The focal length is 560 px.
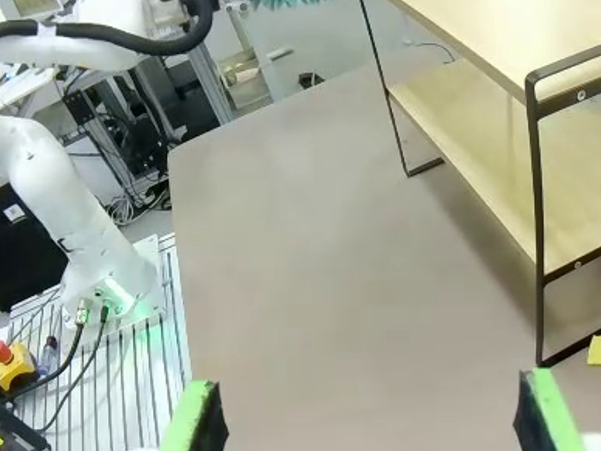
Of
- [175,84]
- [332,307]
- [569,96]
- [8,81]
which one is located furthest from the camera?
[175,84]

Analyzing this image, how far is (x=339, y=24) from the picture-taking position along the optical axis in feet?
7.76

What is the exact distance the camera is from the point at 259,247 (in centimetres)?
85.6

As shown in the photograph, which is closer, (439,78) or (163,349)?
(439,78)

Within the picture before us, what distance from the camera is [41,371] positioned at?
1.01 m

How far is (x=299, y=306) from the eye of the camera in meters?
0.74

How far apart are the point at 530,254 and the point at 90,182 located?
240.6 cm

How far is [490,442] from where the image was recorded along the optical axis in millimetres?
522

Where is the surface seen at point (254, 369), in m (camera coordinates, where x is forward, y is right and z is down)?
(0.694, -0.059, 0.183)

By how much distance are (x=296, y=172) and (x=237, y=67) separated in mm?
2406

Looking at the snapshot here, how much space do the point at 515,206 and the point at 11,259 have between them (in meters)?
2.32

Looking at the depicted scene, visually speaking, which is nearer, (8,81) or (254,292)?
(254,292)

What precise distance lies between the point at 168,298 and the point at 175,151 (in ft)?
1.03

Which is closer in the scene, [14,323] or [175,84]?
[14,323]

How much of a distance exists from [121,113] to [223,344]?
84.49 inches

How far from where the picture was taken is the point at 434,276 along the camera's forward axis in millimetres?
705

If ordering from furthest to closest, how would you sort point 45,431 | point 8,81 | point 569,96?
1. point 8,81
2. point 45,431
3. point 569,96

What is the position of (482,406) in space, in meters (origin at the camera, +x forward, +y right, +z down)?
(0.554, 0.193, 0.195)

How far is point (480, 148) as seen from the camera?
23.84 inches

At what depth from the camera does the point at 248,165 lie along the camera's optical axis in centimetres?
102.7

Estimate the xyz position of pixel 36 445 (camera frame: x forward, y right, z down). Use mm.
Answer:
(733, -401, 330)

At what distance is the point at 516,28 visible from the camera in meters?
0.42

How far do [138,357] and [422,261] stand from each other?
55.0cm
